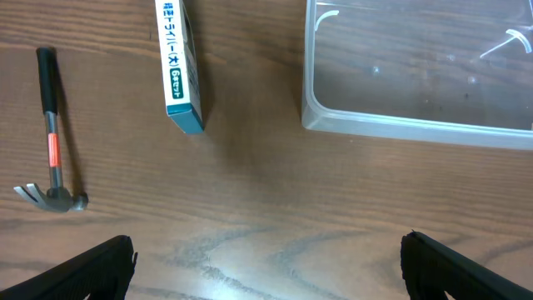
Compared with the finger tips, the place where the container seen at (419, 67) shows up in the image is higher.
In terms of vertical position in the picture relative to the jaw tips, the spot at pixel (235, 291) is further down.
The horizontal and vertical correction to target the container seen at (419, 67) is 18cm to the right and 2cm up.
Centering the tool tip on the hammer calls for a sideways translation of 19cm to the left.
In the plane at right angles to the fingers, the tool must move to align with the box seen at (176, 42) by 8cm to the left and 5cm up.
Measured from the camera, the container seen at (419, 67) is 33cm away.
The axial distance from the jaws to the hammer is 13cm.
